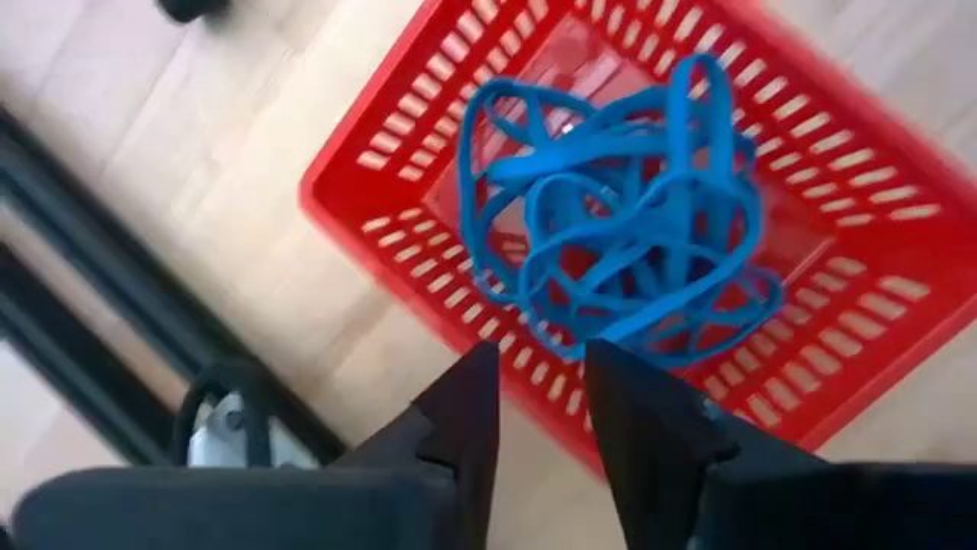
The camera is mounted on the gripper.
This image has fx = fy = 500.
Q1. my fingertips and the red basket at x=870, y=249, less than 6 cm apart?
(A) No
(B) Yes
A1. A

Q2. How far must the end effector move forward until its tips are level with the black strip at x=55, y=342?
(A) 6.0 cm
(B) 10.2 cm
(C) 3.5 cm
(D) 2.1 cm
A2. B

Q3. Which way is the black strip at x=55, y=342 from the fingertips, left or right, and how far?
(A) right: 20.9 cm
(B) left: 20.9 cm
A3. B

